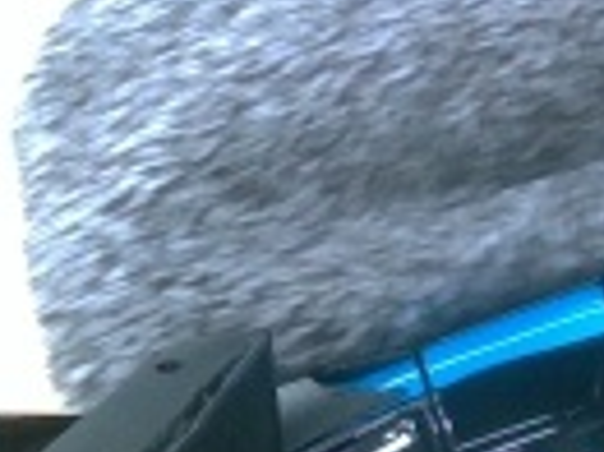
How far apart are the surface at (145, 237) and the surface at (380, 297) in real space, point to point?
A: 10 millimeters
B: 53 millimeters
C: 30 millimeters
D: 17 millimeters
C
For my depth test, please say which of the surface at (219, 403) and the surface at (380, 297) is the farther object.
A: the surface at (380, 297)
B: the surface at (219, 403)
A
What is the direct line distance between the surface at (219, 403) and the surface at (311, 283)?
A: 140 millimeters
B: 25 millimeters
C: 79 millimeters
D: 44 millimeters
D
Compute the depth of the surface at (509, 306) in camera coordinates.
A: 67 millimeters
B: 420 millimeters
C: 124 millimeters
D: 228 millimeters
C
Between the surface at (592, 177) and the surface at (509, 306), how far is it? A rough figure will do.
22 millimeters.
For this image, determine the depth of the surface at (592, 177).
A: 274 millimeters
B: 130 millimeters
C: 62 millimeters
B
